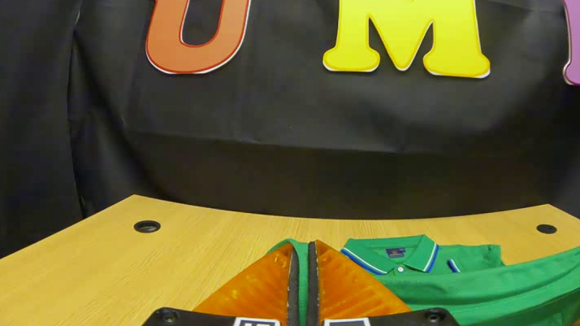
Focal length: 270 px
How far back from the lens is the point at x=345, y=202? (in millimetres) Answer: 512
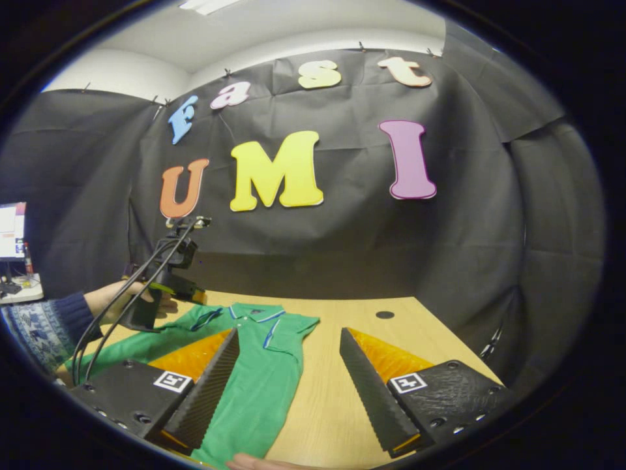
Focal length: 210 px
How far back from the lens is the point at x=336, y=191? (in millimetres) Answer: 645
